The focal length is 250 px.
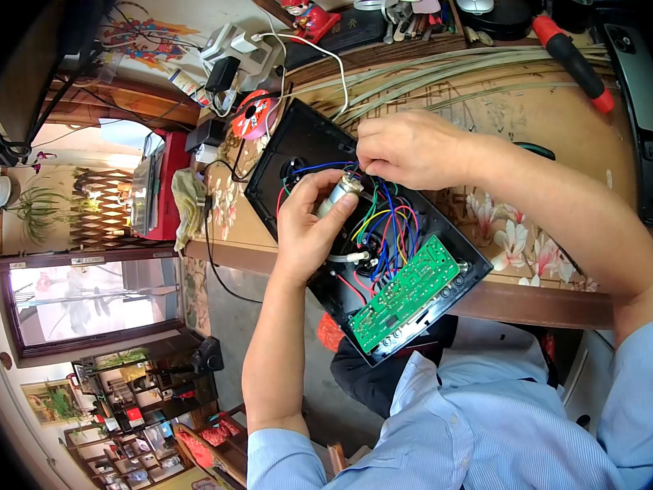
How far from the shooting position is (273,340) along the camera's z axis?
0.280 meters

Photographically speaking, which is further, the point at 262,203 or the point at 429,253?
the point at 262,203

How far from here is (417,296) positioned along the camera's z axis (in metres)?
0.234

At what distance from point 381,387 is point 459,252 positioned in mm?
434

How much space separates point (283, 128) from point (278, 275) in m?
0.242

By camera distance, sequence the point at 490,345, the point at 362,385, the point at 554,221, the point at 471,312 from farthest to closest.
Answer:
the point at 362,385 > the point at 490,345 > the point at 471,312 > the point at 554,221

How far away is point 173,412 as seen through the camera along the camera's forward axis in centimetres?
168.8

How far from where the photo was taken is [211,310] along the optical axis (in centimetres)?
188.0

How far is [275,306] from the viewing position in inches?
11.18

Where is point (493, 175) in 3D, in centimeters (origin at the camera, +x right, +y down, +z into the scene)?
(13.8, -5.9, 16.9)

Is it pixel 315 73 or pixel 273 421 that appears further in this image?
pixel 315 73

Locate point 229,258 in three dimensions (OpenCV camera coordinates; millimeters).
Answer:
(-203, 28, 501)

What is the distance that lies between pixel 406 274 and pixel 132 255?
184.4 cm

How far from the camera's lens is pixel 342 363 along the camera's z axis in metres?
0.643

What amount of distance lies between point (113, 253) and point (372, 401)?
202.7 centimetres

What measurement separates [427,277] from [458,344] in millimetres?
281

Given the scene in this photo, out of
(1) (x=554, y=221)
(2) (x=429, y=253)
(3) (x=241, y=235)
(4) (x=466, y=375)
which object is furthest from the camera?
(3) (x=241, y=235)

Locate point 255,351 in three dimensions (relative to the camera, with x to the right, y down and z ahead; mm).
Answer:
(-91, 133, 288)

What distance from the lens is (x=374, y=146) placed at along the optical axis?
8.64 inches

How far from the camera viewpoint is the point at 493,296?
9.56 inches

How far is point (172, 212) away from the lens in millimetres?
584

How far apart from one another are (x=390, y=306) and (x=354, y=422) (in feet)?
4.105

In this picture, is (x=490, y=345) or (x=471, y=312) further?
(x=490, y=345)
